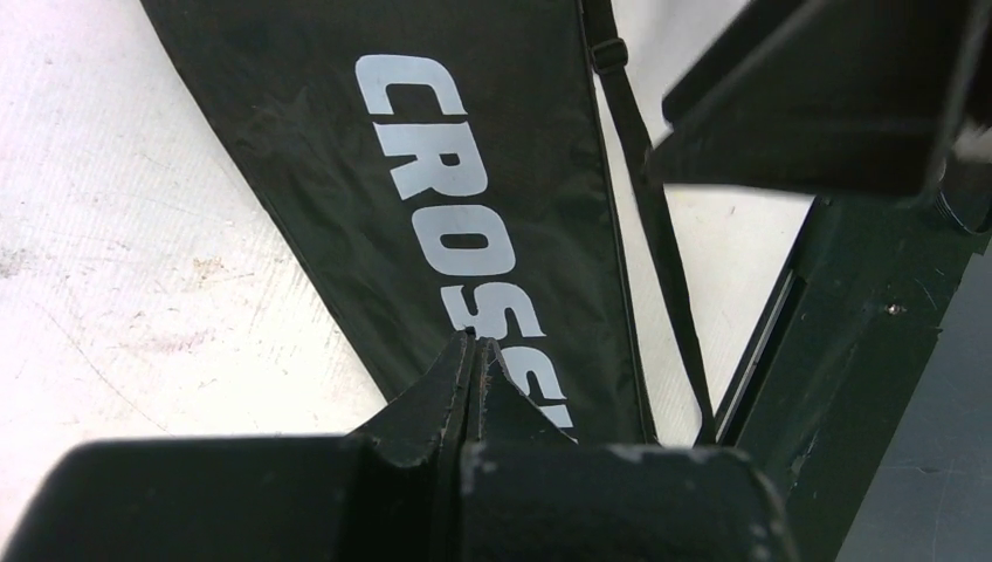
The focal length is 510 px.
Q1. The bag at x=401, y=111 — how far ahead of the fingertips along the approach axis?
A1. About 164mm.

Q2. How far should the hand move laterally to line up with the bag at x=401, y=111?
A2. Left 46mm.

